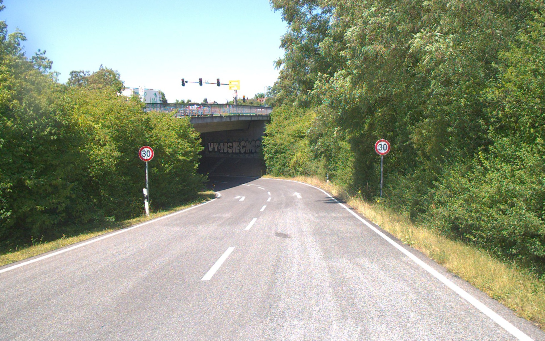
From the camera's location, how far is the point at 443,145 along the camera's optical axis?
12.9m

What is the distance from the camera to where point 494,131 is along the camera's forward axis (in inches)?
356

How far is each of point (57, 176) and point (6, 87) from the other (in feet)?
8.45

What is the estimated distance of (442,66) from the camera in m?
9.16

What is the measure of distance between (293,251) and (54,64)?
12051 millimetres

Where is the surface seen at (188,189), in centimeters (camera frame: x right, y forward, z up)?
(-497, 2798, -104)

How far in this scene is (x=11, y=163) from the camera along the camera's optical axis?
11.3 meters

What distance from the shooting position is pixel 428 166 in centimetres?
1394

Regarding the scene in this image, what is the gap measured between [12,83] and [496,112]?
34.5ft

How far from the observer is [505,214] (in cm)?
722

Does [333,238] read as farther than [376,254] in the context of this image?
Yes

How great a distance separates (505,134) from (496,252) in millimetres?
2265

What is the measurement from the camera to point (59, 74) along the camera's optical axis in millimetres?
19476

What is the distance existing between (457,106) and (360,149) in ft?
40.0

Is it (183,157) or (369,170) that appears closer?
(369,170)

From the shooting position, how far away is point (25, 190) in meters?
12.2

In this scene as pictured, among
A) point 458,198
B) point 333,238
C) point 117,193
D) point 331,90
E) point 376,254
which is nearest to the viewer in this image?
point 376,254

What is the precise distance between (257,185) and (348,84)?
26.8 m

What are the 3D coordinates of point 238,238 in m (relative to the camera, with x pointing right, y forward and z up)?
(-0.78, 10.94, -1.50)

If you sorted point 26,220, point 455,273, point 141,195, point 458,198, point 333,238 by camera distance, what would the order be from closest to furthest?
point 455,273, point 458,198, point 333,238, point 26,220, point 141,195

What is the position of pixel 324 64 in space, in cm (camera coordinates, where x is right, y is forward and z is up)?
(217, 1989, 423)

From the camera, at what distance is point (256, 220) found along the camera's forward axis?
49.2 feet

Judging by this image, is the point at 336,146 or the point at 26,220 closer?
the point at 26,220
